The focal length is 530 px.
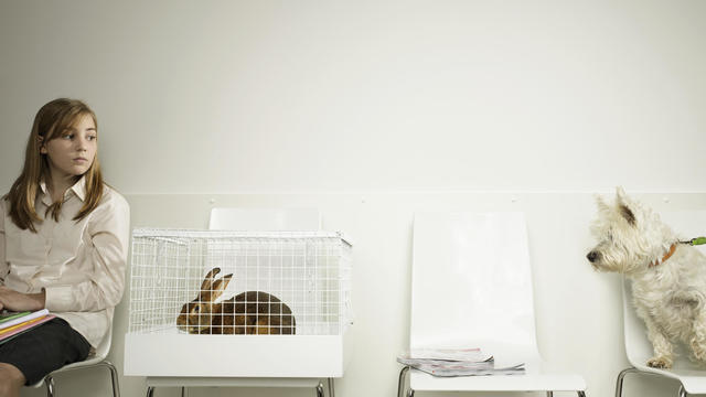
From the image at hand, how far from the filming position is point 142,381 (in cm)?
212

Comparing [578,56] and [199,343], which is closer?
[199,343]

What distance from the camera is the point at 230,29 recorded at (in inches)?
90.0

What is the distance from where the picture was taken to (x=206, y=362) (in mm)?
1521

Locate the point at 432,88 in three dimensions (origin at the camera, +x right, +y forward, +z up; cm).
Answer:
(34, 222, 46)

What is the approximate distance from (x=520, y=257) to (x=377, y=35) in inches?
42.7

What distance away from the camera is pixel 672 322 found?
174 centimetres

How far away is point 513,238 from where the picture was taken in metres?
2.01

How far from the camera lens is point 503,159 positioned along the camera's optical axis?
7.12ft

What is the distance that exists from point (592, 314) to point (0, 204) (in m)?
2.33

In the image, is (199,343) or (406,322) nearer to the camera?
(199,343)

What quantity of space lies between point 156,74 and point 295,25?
0.64m

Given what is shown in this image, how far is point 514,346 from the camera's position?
187cm

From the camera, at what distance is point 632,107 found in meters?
2.17

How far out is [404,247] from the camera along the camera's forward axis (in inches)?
83.9

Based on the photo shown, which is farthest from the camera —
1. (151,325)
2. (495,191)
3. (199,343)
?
(495,191)

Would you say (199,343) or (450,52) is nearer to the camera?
(199,343)

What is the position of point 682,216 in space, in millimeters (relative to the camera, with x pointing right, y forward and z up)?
(1225, 1961, -68)

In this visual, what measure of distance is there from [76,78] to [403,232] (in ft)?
5.18

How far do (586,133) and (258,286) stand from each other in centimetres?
145

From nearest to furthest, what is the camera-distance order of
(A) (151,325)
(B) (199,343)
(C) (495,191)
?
(B) (199,343), (A) (151,325), (C) (495,191)

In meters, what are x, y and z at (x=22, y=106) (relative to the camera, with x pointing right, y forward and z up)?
(-1.47, 2.34, 0.41)

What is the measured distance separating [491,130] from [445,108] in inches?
8.3
